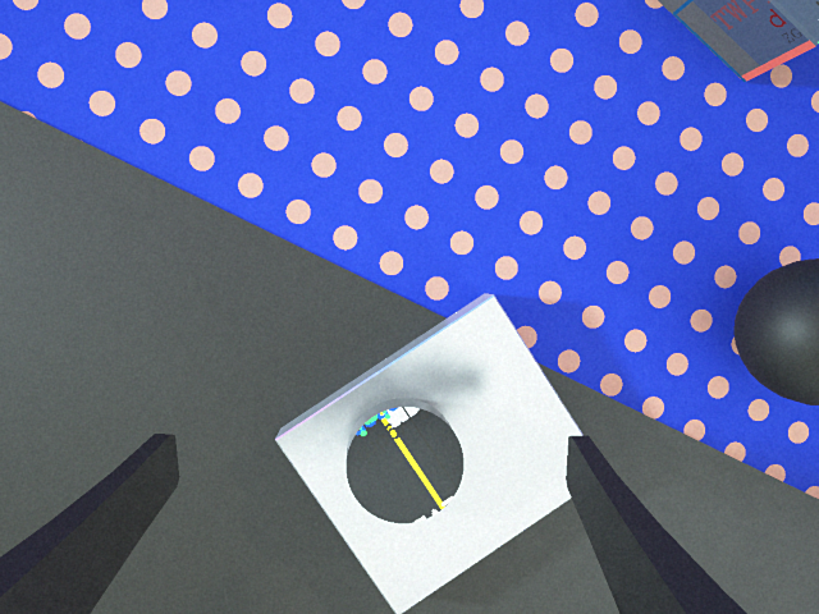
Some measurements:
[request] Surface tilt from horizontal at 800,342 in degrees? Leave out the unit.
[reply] 50
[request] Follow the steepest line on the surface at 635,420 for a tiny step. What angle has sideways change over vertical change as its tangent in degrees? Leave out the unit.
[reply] 89
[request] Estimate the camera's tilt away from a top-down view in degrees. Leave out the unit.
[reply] 6
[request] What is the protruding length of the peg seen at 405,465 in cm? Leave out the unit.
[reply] 1.2
